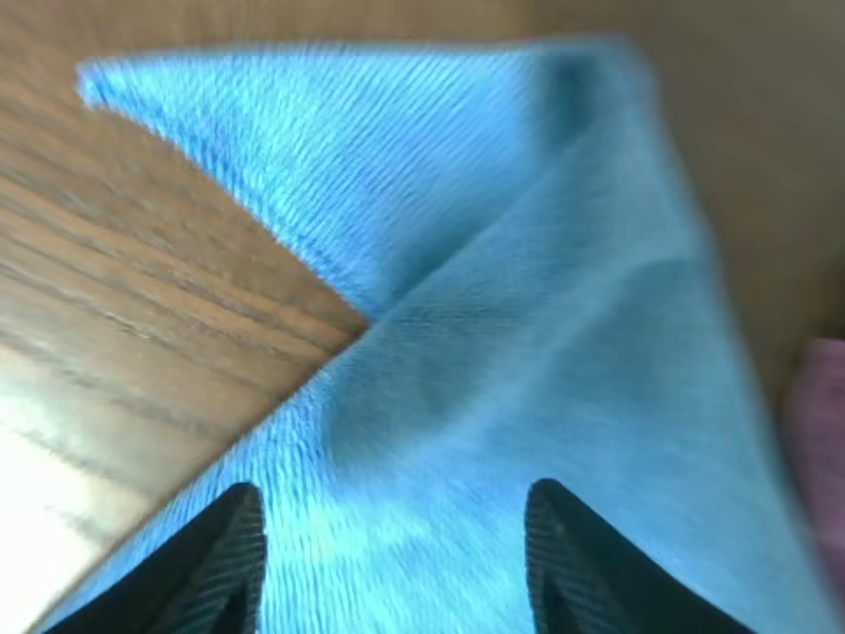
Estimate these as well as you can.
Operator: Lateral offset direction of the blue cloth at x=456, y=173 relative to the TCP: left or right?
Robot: right
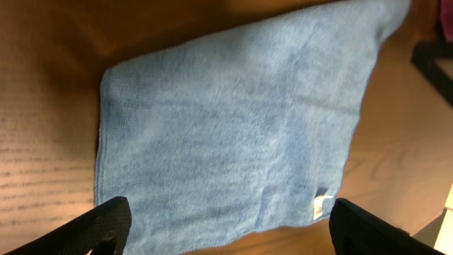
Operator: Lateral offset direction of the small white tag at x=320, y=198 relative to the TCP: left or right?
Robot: right
